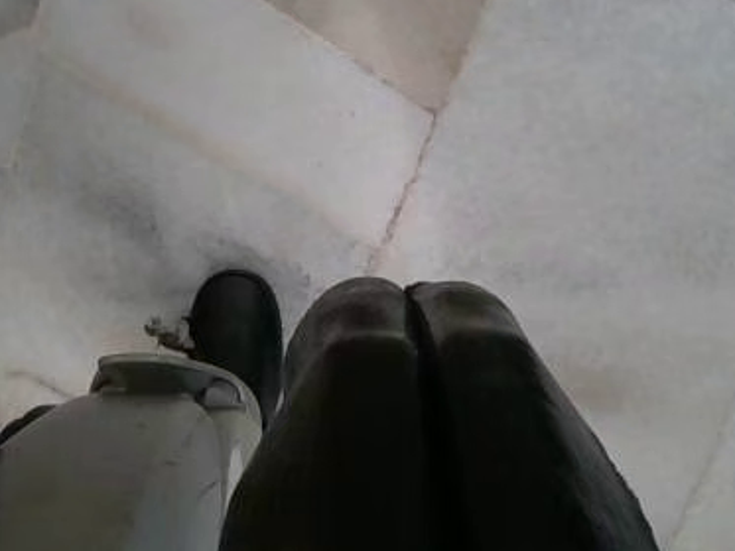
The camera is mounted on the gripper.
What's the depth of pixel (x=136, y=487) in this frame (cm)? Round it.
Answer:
Along the camera's viewing axis, pixel (x=136, y=487) is 20 cm out.
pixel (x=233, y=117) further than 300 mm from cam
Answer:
Yes.
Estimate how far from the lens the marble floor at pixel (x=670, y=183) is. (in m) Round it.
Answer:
In this image, the depth of the marble floor at pixel (x=670, y=183) is roughly 0.65 m.
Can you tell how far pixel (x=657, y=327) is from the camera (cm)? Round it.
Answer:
Seen from the camera, pixel (x=657, y=327) lies at a depth of 66 cm.
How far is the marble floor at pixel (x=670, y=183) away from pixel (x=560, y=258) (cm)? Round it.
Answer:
The distance separating the marble floor at pixel (x=670, y=183) and pixel (x=560, y=258) is roughly 11 cm.
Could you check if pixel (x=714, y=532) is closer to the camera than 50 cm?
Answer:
No.
